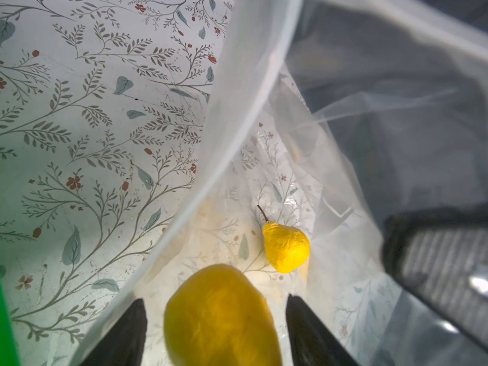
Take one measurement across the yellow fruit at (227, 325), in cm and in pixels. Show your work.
Real size: about 4.1 cm
Edges: (164, 336), (272, 318)
Apparent size = sqrt((272 - 164)^2 + (336 - 318)^2) = 109 px
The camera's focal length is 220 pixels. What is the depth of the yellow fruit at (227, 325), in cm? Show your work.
Distance from the camera = focal length * real size / apparent size = 220 * 4.1 / 109 = 8.3 cm
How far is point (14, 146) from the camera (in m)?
0.205
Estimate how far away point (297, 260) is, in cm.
27.0
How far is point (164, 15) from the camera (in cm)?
35.6
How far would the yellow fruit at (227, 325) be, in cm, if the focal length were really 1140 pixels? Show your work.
Distance from the camera = focal length * real size / apparent size = 1140 * 4.1 / 109 = 42.9 cm
